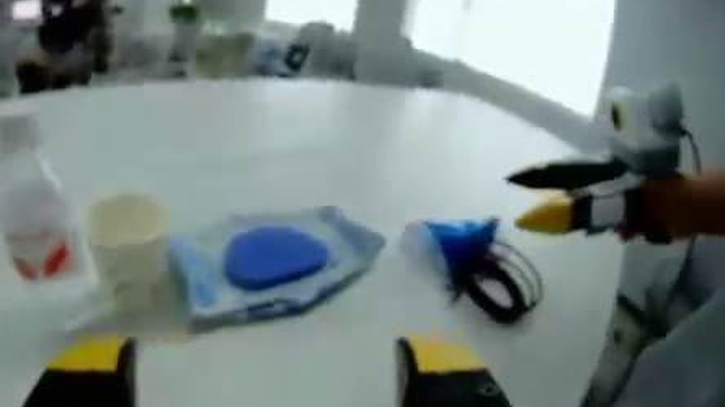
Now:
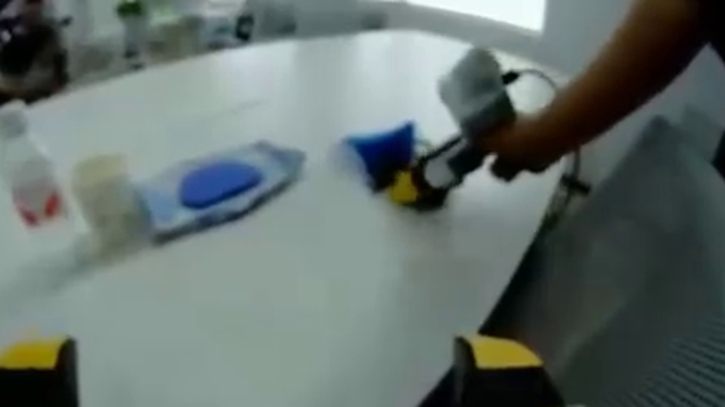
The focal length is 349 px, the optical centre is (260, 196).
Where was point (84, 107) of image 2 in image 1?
[119, 108]
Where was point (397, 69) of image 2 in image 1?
[459, 139]
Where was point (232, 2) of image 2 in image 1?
[288, 28]
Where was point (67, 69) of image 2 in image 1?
[109, 59]
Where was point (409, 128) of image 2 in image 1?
[493, 224]
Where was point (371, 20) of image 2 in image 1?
[426, 76]
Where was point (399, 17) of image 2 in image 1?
[454, 78]
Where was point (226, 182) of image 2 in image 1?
[285, 258]
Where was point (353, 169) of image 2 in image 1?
[429, 265]
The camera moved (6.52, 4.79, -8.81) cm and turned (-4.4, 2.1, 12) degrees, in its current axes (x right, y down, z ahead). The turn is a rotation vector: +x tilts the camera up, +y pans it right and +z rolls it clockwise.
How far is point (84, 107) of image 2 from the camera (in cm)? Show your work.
Same point in image 1: (119, 108)
Lens distortion: too large to triangulate
Depth: about 81.1 cm
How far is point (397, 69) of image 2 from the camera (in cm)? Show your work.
Same point in image 1: (459, 139)
Lens distortion: too large to triangulate
Depth: about 97.0 cm
